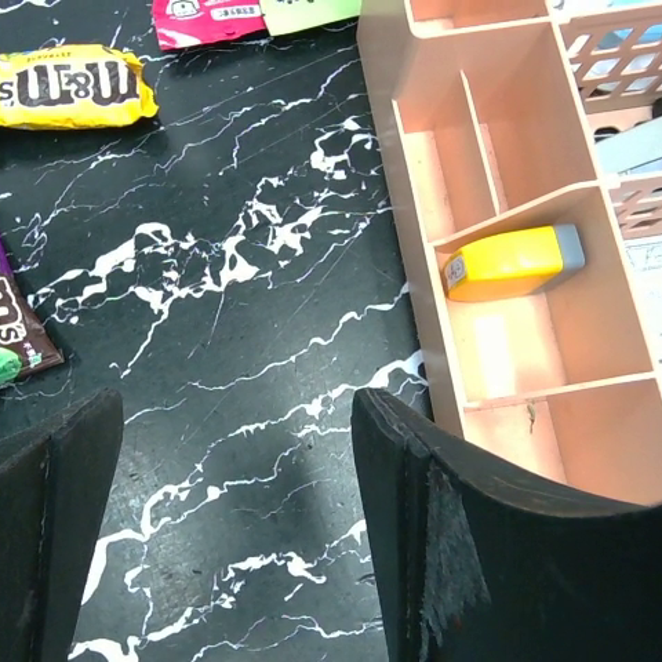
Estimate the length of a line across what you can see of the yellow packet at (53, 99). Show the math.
Real span: about 4.5 cm
Endpoints: (45, 50), (59, 127)
Span in pixels = sqrt((59 - 45)^2 + (127 - 50)^2) = 78 px
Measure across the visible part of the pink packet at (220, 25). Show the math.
Real span: about 6.7 cm
Endpoints: (155, 25), (265, 25)
Span in pixels = 265 - 155 = 110 px
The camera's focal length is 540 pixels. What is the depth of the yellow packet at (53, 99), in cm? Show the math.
Distance = focal length * real span / span in pixels = 540 * 4.5 / 78 = 31.2 cm
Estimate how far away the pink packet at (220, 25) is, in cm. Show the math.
Distance = focal length * real span / span in pixels = 540 * 6.7 / 110 = 32.9 cm
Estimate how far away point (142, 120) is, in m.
0.329
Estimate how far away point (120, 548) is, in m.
0.278
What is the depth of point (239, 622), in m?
0.269
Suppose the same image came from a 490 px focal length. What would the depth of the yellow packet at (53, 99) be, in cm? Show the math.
Distance = focal length * real span / span in pixels = 490 * 4.5 / 78 = 28.3 cm
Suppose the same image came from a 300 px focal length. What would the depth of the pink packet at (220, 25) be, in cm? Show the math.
Distance = focal length * real span / span in pixels = 300 * 6.7 / 110 = 18.3 cm
